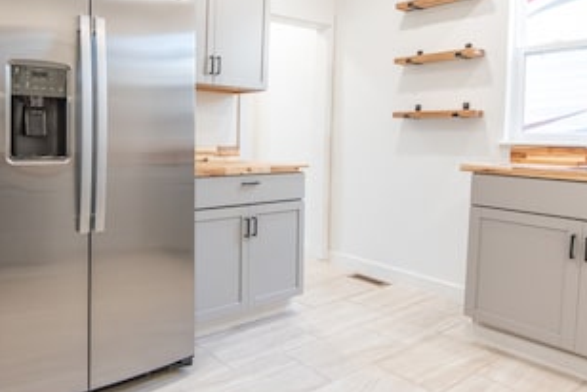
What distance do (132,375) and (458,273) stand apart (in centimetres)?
245

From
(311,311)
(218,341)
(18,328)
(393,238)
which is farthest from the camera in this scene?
(393,238)

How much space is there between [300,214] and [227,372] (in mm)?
1064

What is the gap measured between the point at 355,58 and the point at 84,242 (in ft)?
9.77

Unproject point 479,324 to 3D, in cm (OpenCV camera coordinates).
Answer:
(94, 68, 290)

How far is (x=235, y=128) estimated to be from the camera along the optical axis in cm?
336

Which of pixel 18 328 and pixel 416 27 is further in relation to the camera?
pixel 416 27

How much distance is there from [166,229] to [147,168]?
297mm

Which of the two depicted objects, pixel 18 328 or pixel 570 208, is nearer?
pixel 18 328

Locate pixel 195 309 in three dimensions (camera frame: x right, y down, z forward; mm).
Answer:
(-555, 593, 2353)

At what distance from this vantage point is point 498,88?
3311mm

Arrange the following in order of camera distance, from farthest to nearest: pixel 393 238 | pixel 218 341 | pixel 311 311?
pixel 393 238
pixel 311 311
pixel 218 341

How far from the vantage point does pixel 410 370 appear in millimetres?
2482

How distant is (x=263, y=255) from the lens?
8.87 feet

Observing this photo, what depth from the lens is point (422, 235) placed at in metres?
3.72

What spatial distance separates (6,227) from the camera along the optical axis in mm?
1432

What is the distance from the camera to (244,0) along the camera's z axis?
2.90 m

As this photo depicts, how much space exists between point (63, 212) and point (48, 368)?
2.04 feet

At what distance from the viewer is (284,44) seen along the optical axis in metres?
3.89

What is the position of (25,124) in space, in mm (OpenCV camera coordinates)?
(-1036, -271, 1475)

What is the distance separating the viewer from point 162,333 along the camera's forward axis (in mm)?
2011

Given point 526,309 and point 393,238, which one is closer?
point 526,309

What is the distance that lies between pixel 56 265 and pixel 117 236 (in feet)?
0.90
